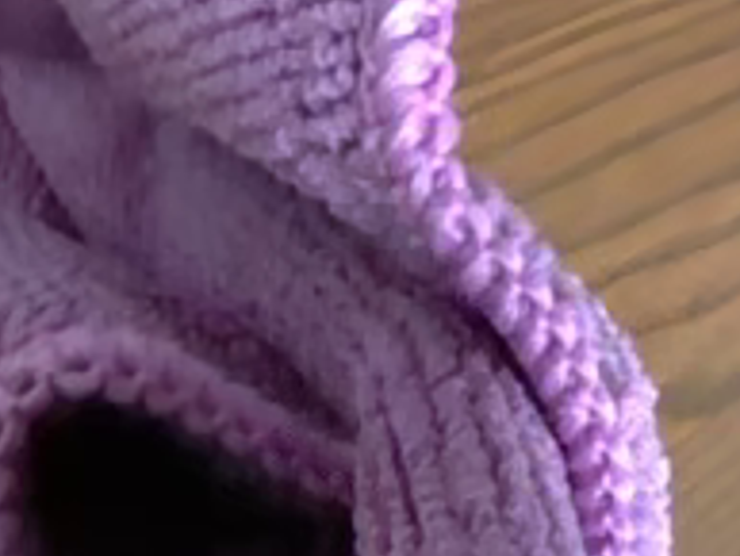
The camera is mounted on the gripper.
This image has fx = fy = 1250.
(1) Estimate the distance from the camera to the spot at <722, 178>. Report lengths in metres.
Solution: 0.279 metres
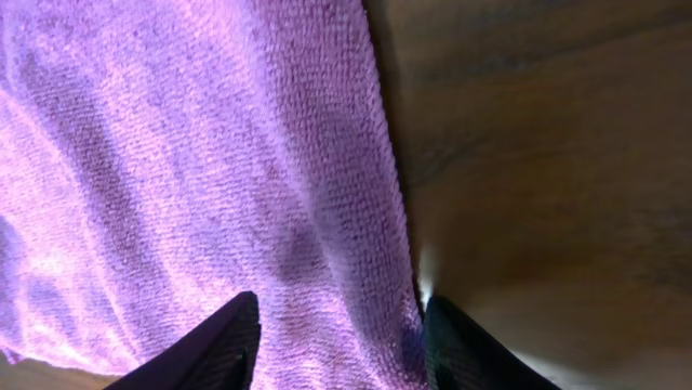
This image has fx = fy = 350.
(2) Estimate the distance from the camera to the spot at <184, 147>. Report lengths in metres.
Solution: 0.110 metres
